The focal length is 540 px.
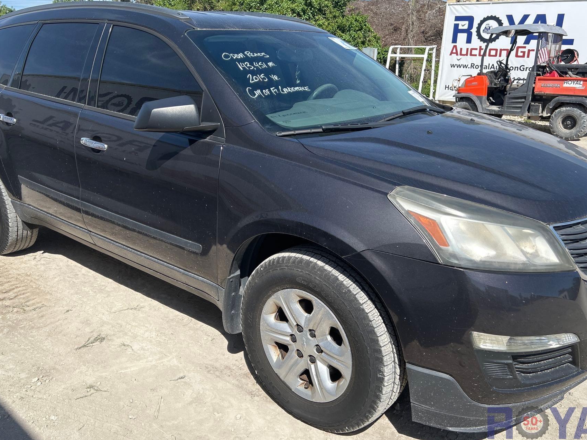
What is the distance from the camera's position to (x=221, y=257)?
2.67 m

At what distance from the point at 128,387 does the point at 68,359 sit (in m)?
0.48

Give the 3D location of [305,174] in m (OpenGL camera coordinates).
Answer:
(0.05, 0.19, -2.30)

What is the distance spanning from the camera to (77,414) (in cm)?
261

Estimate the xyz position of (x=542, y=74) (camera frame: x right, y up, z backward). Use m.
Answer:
(5.75, 3.36, -12.33)

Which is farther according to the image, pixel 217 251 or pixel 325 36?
pixel 325 36

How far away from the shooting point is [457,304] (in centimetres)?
196

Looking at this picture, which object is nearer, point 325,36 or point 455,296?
point 455,296

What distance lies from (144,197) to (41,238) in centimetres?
248

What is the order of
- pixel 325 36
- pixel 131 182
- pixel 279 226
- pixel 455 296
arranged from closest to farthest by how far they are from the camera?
pixel 455 296, pixel 279 226, pixel 131 182, pixel 325 36

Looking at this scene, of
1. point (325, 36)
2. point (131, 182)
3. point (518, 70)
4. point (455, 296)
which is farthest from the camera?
point (518, 70)

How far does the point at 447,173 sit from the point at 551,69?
11751 mm

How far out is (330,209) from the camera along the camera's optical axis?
219 centimetres

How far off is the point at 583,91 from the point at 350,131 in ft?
36.0

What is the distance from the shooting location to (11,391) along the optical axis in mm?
2773

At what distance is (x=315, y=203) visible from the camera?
87.8 inches

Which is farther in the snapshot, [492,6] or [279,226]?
[492,6]

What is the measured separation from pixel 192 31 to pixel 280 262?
4.60ft

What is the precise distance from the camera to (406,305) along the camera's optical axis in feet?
6.68

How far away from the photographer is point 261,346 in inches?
102

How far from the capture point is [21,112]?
11.9ft

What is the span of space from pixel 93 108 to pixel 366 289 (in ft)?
6.70

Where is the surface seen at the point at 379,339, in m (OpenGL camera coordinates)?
(0.34, -0.47, -2.12)
